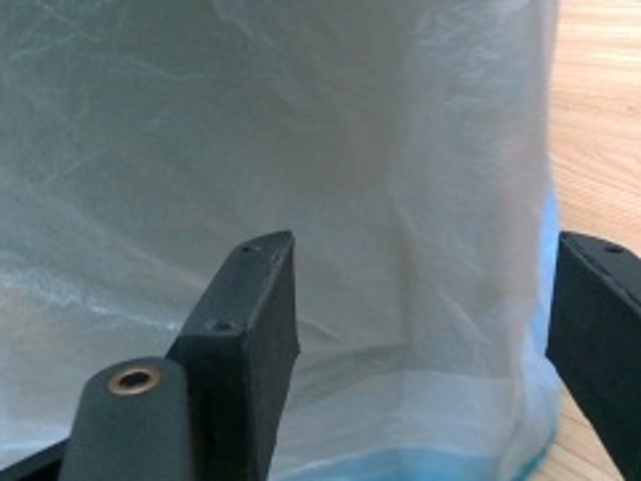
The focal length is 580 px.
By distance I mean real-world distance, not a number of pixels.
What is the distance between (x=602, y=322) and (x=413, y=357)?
70mm

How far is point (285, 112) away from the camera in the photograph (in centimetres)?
12.0

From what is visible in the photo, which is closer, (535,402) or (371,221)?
(371,221)

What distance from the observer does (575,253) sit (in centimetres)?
9.0

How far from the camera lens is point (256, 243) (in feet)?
0.362

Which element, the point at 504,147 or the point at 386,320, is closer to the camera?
the point at 504,147

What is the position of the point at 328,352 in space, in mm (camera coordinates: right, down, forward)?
(2, 29, 149)

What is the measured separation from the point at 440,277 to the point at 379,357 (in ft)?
0.098

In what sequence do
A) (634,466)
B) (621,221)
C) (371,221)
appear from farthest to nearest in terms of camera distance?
(621,221) → (371,221) → (634,466)

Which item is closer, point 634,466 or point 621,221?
point 634,466

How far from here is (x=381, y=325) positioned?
5.69 inches

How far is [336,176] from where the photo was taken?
12.8 centimetres

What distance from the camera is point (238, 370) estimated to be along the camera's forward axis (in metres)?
0.076

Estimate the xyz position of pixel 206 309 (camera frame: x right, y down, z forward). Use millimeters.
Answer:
(-16, 10, 82)

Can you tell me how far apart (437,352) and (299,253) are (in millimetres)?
43

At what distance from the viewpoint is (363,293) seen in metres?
0.141

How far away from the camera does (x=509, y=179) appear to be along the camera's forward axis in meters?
0.120

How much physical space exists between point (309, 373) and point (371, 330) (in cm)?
2.0

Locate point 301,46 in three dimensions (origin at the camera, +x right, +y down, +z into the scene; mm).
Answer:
(-3, -38, 113)

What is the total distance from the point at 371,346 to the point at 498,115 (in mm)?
66

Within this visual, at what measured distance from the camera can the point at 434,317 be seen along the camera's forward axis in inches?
5.47

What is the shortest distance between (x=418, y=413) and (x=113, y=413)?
0.103 m

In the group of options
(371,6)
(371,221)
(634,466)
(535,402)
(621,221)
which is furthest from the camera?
(621,221)
